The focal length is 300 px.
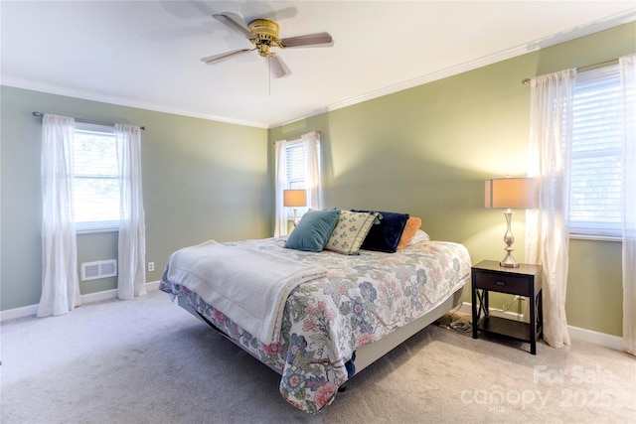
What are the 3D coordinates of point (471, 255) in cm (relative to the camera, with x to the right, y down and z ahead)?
(153, 44, 300)

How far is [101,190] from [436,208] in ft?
13.1

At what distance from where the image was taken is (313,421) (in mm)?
1617

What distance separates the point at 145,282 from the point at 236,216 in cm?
159

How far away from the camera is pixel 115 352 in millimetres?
2406

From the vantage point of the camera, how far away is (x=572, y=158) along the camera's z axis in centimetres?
243

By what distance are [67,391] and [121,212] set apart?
233cm

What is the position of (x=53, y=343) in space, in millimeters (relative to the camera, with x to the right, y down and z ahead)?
(-2271, 1125, 2582)

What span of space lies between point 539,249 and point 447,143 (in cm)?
131

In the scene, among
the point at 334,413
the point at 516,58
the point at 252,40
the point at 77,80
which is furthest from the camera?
the point at 77,80

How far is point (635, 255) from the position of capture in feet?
7.04

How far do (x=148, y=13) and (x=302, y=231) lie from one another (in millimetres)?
2035

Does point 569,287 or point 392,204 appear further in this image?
point 392,204

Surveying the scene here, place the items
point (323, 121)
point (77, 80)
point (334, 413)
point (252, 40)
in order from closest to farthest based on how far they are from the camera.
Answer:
point (334, 413), point (252, 40), point (77, 80), point (323, 121)

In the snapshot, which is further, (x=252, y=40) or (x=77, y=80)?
(x=77, y=80)

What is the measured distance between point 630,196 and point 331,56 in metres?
2.56

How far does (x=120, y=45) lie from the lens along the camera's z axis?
98.0 inches

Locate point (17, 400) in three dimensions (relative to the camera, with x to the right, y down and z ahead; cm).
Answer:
(-182, 114, 183)

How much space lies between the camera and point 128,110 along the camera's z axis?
388 cm

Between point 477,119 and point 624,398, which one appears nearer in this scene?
point 624,398

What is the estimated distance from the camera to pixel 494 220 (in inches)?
112

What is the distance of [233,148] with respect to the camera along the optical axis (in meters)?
4.89

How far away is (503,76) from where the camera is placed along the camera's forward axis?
2.76 metres
